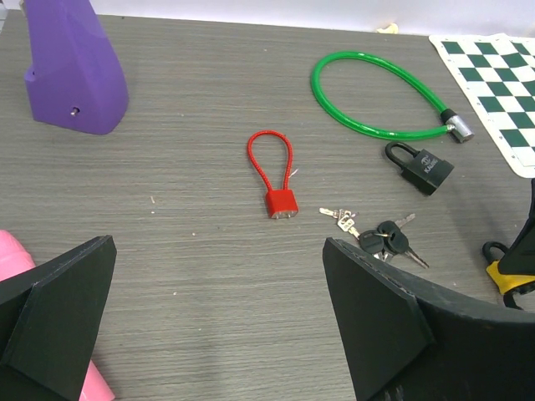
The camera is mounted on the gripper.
In the real world, how long is the black padlock?
88 mm
I'm curious how wide the black padlock is.
49 mm
